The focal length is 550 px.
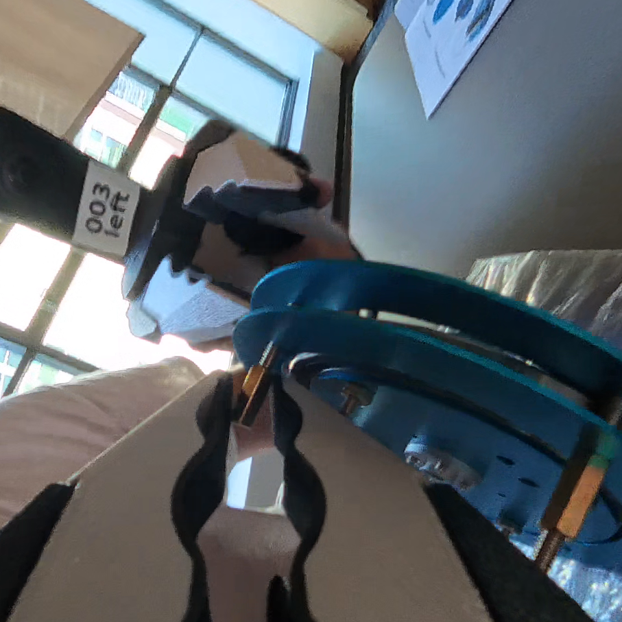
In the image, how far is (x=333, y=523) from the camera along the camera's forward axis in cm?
8.2

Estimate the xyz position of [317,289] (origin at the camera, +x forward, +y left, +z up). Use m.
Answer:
(0.118, 0.000, 0.003)

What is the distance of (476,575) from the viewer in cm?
7.4

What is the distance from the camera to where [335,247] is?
24.3 cm

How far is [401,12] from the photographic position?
0.650 meters

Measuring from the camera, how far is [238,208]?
0.199 meters

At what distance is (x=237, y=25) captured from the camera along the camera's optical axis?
15.915 ft

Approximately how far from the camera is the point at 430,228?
364 mm

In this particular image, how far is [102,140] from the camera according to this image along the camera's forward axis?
10.441 feet

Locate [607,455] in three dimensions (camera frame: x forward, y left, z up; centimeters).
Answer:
(9.8, -5.0, -2.6)

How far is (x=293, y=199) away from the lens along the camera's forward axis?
171 millimetres
